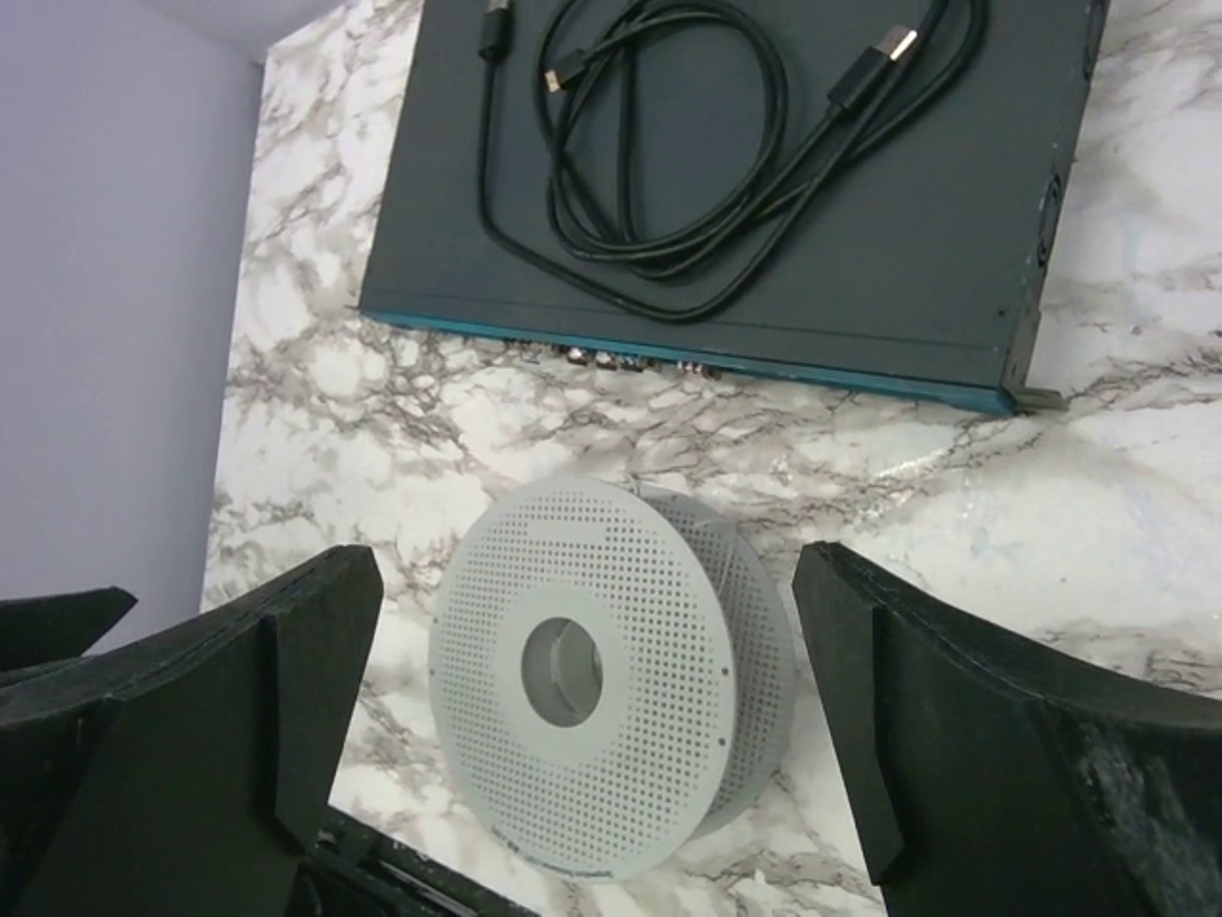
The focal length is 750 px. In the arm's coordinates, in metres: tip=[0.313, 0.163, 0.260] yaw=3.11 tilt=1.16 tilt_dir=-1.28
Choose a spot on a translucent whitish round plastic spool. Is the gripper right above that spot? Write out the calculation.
Translucent whitish round plastic spool: pixel (613, 650)
Spot straight below the gripper: (923, 580)
Offset right in the image ≈ -0.130 m
Offset up in the image ≈ -0.030 m
Image right, in the arm's axes = (cos(yaw), sin(yaw)) = (cos(3.11), sin(3.11)) = (-1.000, 0.032)
Image up, in the arm's axes = (-sin(yaw), cos(yaw)) = (-0.032, -1.000)
Move = offset right × image right + offset up × image up = -0.130 × (-1.000, 0.032) + (-0.030) × (-0.032, -1.000) = (0.131, 0.026) m
Target = tip + move = (0.313, 0.163) + (0.131, 0.026) = (0.444, 0.189) m
Length of the move = √(0.131² + 0.026²) = 0.134 m
Lined up (within 0.02 m)? 0.134 ≥ 0.02, so no
